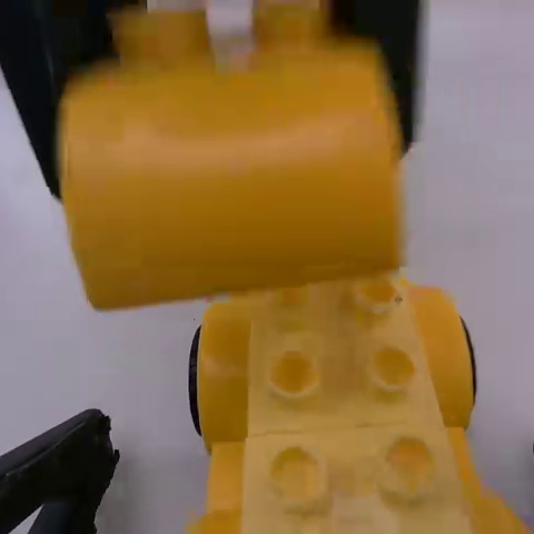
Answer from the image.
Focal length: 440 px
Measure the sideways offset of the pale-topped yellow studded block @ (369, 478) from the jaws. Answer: Right: 0.006 meters.
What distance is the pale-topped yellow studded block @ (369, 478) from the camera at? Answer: About 0.060 meters.
